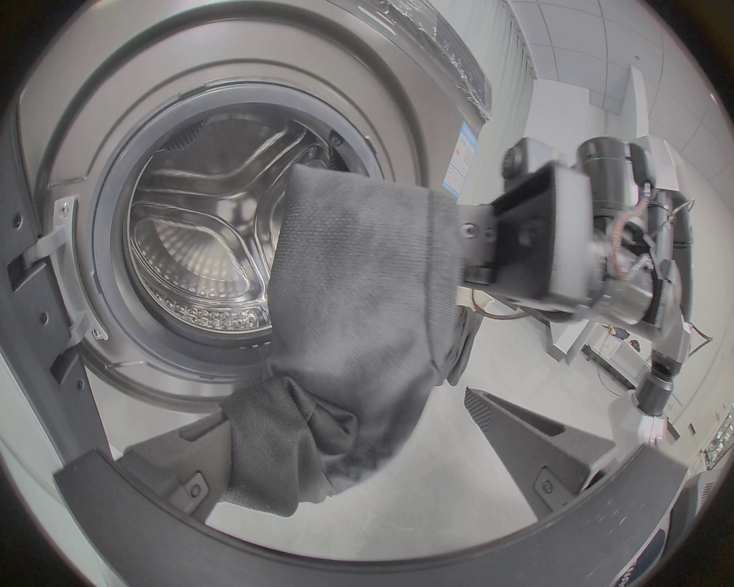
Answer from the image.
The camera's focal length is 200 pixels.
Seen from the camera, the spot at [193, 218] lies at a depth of 30.9 centimeters.
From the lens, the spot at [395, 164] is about 21.2 centimeters away.
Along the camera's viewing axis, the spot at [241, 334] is 27.7 centimeters out.
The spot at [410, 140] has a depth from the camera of 19.9 centimeters.
